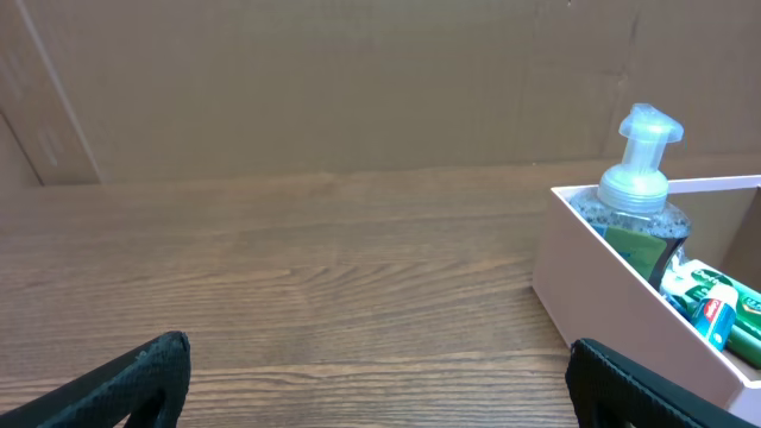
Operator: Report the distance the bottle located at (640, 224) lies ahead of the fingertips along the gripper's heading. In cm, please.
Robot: roughly 16.8 cm
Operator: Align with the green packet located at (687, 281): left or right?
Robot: right
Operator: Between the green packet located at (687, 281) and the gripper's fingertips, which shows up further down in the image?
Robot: the gripper's fingertips
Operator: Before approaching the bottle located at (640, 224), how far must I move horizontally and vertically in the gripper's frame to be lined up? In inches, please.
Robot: 7.1 in right / 2.0 in down
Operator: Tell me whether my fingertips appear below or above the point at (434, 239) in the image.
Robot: below
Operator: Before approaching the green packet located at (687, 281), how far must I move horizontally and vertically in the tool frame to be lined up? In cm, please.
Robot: 25.8 cm right / 11.9 cm down
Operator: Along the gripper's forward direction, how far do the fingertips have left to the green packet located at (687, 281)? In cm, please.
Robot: roughly 19.4 cm
